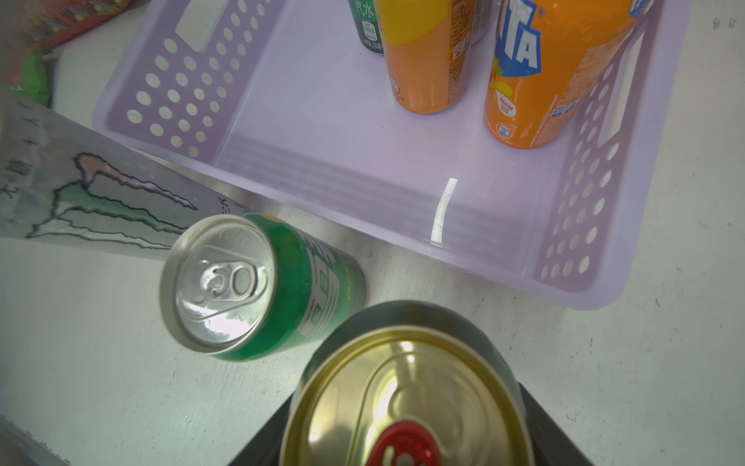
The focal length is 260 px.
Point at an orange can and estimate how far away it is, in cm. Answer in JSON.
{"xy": [425, 28], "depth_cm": 15.3}
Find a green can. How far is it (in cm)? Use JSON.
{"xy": [260, 288], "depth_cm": 10.4}
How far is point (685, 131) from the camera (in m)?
0.198
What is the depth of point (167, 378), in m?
0.224
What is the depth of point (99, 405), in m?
0.229
